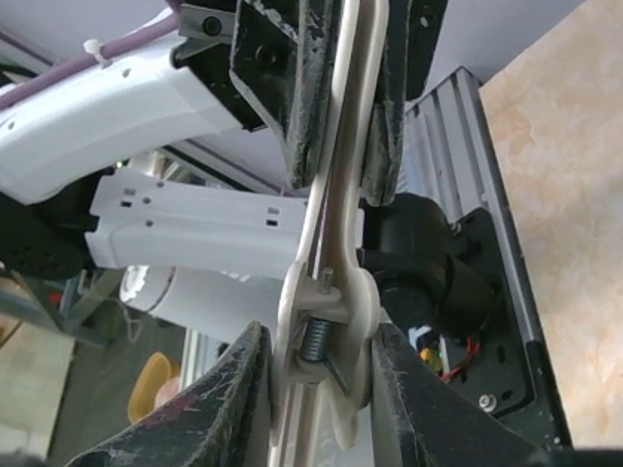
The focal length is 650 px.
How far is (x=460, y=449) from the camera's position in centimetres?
7.5

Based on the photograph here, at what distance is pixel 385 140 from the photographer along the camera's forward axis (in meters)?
0.132

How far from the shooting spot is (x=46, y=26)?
0.705 meters

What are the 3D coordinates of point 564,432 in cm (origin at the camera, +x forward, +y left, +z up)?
(45.0, -18.2, -14.3)

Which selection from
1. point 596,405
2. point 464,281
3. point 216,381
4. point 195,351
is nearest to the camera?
point 216,381

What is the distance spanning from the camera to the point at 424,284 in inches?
19.03

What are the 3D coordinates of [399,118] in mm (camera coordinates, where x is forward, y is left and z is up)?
(133, -18, 24)

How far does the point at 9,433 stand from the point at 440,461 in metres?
4.628

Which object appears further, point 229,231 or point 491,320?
point 491,320

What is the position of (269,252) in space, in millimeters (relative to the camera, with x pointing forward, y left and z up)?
(467, 29, -14)

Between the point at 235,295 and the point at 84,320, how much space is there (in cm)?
345.5

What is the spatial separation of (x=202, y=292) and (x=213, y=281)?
17mm

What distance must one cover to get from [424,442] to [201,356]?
2.884ft

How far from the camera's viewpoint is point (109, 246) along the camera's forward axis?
46.8 centimetres

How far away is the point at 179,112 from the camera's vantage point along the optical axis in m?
0.351

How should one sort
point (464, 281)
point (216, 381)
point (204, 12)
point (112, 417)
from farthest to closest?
point (112, 417) → point (464, 281) → point (204, 12) → point (216, 381)

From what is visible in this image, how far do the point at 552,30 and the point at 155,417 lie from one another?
2.115 ft

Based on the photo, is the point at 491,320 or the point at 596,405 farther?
the point at 491,320

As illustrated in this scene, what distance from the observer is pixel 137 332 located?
3.507 metres

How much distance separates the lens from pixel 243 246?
466 mm

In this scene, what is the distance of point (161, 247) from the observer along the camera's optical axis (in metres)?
0.469

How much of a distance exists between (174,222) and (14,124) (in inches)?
4.84

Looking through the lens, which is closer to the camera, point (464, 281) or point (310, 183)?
point (310, 183)
